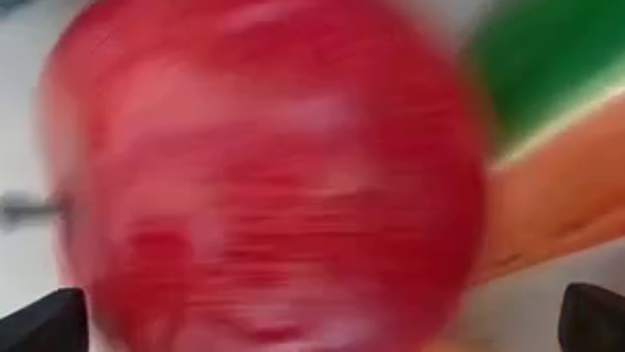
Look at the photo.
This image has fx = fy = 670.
Query: Check whether the distance from the camera to the spot at pixel [607, 332] is below 70 millimeters. Format: JSON
Result: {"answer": false}
Query: What is the distance between the camera and the spot at pixel [118, 197], in mm? Format: JSON
Result: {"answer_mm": 106}
Query: What distance separates the spot at pixel [118, 197] from the spot at pixel [607, 332], in mm? Format: JSON
Result: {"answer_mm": 75}
Query: How much is the distance from the spot at pixel [290, 59] to the spot at pixel [127, 172], in mm? Format: JSON
Result: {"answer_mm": 32}
